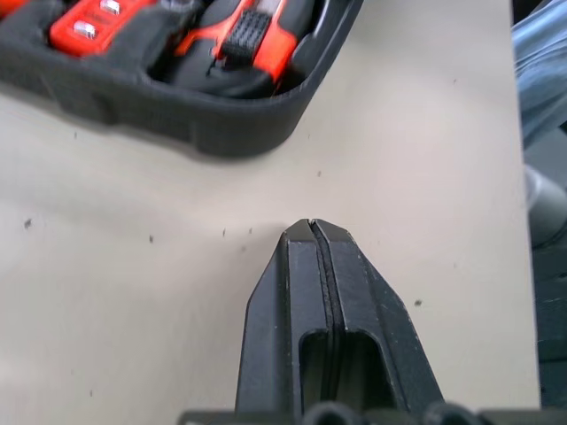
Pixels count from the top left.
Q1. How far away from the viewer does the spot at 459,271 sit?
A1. 116 millimetres

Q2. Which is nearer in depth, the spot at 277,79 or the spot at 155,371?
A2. the spot at 155,371

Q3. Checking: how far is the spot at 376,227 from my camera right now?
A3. 115 millimetres

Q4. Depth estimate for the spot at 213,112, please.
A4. 97 millimetres

